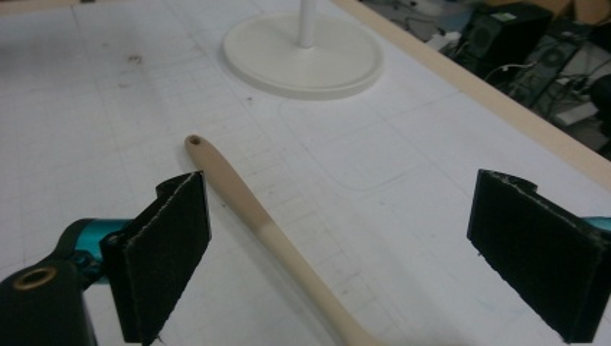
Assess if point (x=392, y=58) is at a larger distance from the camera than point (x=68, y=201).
yes
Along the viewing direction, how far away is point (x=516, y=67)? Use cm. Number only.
144.9
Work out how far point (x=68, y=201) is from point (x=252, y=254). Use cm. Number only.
14.9
